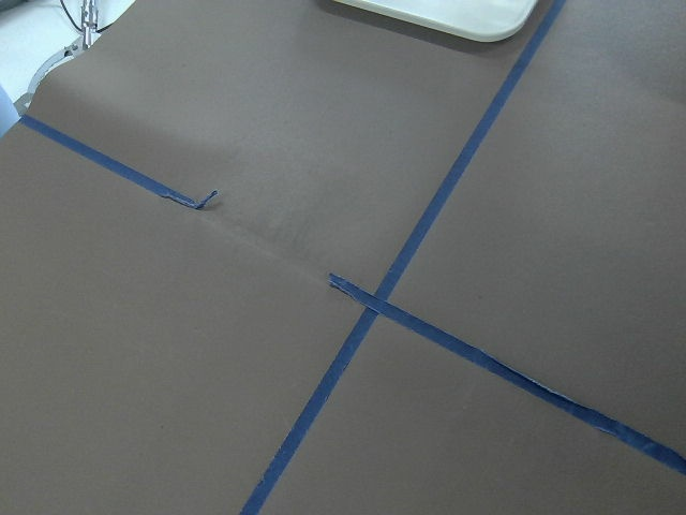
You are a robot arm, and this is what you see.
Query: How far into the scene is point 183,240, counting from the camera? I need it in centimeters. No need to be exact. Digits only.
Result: 40
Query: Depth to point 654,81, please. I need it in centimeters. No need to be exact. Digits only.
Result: 40
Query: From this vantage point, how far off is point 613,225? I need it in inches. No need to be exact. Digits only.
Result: 14
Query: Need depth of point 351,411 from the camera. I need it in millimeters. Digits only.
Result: 324
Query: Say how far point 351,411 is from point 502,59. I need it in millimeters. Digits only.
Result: 321
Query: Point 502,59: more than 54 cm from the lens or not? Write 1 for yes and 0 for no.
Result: 0
